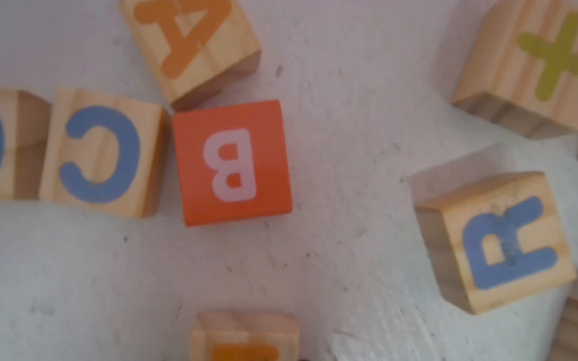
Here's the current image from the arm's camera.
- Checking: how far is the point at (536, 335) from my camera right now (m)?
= 0.110
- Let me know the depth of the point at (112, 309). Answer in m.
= 0.094
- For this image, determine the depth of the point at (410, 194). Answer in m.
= 0.107
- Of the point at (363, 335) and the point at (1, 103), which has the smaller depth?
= point at (1, 103)
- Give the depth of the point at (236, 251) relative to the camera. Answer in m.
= 0.100
